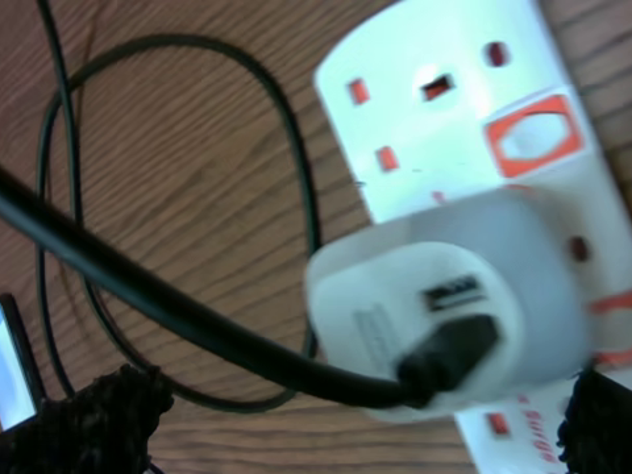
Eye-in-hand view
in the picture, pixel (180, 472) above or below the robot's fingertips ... below
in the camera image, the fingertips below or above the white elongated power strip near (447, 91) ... below
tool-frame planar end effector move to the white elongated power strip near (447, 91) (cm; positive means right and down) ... [2.2, -5.8]
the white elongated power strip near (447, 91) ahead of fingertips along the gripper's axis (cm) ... 5.0
